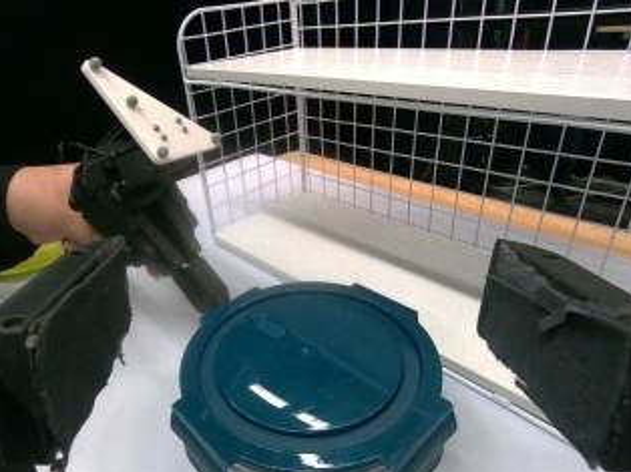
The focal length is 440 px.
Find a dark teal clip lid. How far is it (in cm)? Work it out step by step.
Position in the image: (312, 404)
Opposite edges: (182, 380), (441, 383)
Size in pixels = √((441 - 182)² + (383 - 380)²) = 259 px
Real size ≈ 13.7 cm
Depth = focal length · real size / size in pixels = 440 · 13.7 / 259 = 23.3 cm
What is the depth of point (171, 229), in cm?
31.6
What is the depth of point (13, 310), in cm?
6.6
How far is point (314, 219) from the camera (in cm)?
52.1
